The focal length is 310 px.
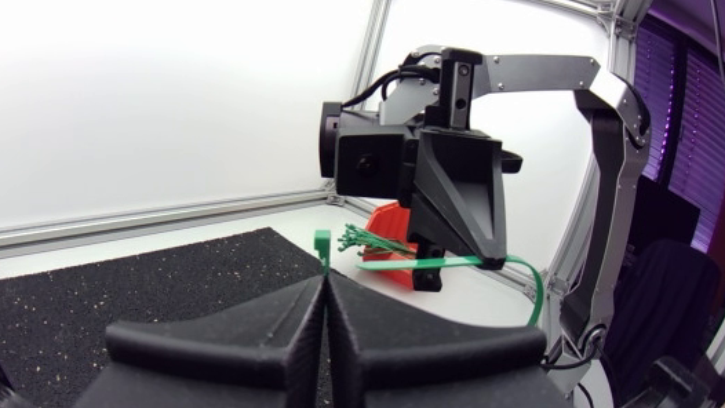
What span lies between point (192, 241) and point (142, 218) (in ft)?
0.354

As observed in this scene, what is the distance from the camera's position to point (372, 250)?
1.877 feet

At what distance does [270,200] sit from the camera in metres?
0.761

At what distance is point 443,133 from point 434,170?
2.5cm

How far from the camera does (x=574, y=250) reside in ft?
2.114

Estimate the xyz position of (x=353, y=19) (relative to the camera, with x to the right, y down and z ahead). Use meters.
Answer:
(-0.013, -0.537, 0.802)

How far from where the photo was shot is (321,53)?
0.759 meters

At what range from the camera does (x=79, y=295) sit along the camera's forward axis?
27.0 cm

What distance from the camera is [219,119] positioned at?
592 mm

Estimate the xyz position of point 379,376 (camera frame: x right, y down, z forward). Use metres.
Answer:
(0.003, 0.024, 0.038)

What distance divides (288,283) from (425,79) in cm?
38.5

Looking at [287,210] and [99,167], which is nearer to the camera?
[99,167]

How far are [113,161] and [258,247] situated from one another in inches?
12.70

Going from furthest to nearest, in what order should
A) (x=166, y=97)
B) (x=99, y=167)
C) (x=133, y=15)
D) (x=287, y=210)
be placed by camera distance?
(x=287, y=210), (x=166, y=97), (x=99, y=167), (x=133, y=15)

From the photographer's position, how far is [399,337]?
4.8 centimetres

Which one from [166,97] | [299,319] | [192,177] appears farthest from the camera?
[192,177]

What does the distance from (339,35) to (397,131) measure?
719 mm

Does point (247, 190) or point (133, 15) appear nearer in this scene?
point (133, 15)

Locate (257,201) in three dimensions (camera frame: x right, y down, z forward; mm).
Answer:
(-254, -5, 725)

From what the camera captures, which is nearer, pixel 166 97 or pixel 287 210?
pixel 166 97

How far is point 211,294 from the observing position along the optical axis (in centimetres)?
39.7

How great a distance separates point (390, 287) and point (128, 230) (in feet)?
1.675

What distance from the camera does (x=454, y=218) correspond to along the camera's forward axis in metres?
0.134
